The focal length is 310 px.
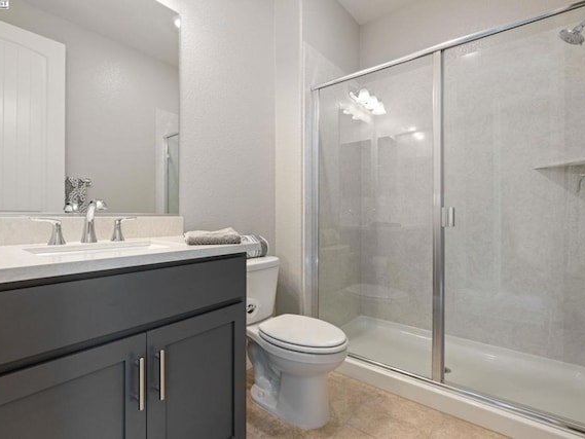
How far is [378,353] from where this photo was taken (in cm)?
201

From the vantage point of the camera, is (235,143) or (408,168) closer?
(235,143)

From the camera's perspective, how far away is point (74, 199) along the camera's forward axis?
120 centimetres

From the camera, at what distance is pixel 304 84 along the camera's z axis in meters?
2.05

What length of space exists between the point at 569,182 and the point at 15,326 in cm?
248

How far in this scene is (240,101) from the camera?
1.89 meters

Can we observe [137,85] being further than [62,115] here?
Yes

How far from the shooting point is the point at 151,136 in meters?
1.48

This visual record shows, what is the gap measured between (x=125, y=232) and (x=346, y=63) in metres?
2.16

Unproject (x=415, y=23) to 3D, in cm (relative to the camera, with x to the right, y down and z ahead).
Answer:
(97, -156, 245)

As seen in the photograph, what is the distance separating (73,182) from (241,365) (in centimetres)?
97

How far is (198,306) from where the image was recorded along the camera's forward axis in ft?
3.13

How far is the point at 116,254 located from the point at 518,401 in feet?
6.15

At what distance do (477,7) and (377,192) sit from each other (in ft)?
4.75

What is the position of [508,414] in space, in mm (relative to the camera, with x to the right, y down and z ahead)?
(967, 877, 1397)

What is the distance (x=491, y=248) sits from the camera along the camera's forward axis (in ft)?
6.75

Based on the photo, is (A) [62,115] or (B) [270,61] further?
(B) [270,61]

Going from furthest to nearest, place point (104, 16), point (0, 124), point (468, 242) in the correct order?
point (468, 242) > point (104, 16) > point (0, 124)

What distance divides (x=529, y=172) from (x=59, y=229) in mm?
2471

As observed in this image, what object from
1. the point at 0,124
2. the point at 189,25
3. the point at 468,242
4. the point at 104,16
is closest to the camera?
the point at 0,124

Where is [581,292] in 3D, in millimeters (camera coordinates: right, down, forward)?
(1616, 409, 1754)

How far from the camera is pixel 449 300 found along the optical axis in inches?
79.5

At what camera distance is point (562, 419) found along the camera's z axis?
1.34m
